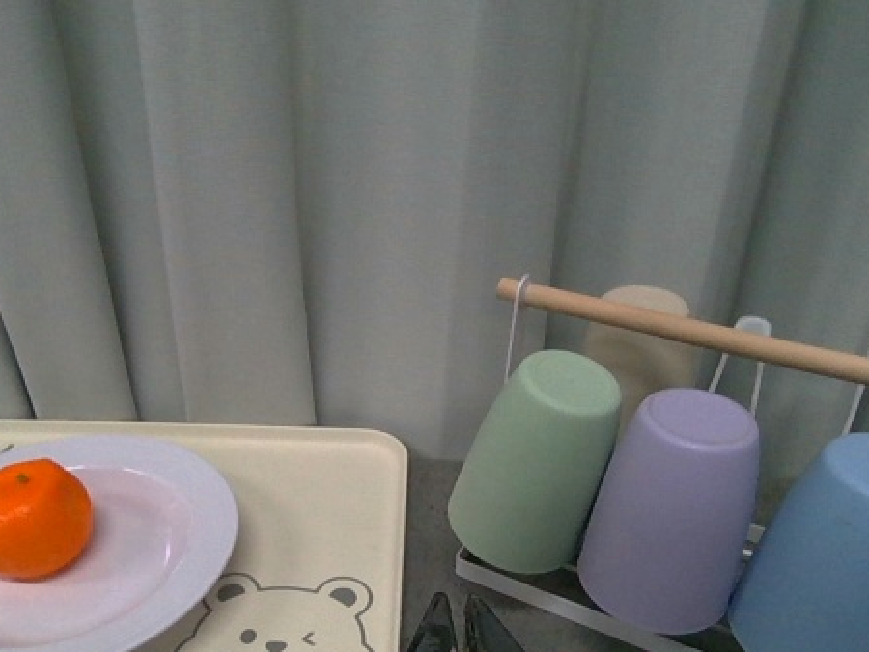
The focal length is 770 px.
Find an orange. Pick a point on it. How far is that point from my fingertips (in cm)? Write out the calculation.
Where the fingertips would meet: pixel (434, 614), depth ≈ 10.0 cm
Orange: pixel (28, 514), depth ≈ 45.4 cm
Ahead = object depth - fingertip depth = 45.4 - 10.0 = 35.4 cm
Right of the fingertips ≈ -21.3 cm
Down from the fingertips ≈ 2.1 cm
Straight-line distance = sqrt(ahead^2 + right^2 + down^2) = sqrt(35.4^2 + (-21.3)^2 + 2.1^2) = 41.4 cm
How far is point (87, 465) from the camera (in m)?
0.562
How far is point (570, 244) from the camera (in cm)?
54.7
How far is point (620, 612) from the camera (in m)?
0.385
